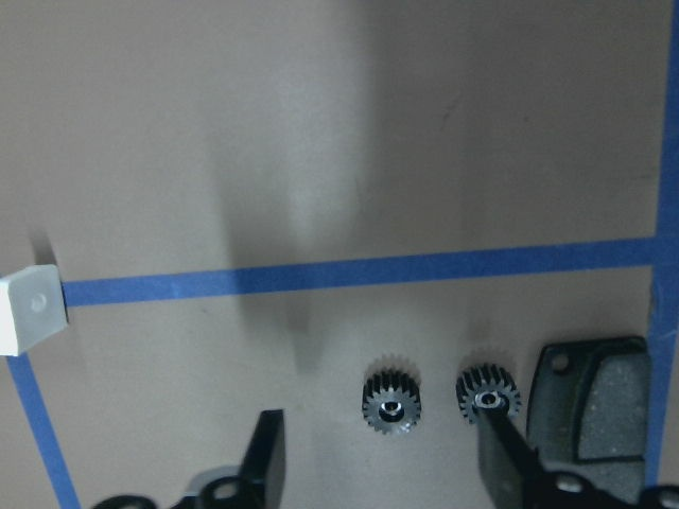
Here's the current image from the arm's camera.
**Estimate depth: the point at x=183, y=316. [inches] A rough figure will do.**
7 inches.

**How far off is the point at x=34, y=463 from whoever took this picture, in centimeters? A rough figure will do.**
21 centimeters.

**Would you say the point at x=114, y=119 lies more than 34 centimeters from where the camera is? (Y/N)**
N.

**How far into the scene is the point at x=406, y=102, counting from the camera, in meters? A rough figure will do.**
0.15 meters.

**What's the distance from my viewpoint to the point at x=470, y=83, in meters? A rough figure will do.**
0.15 meters.

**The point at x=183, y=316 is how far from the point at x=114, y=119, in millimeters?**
72 millimeters.

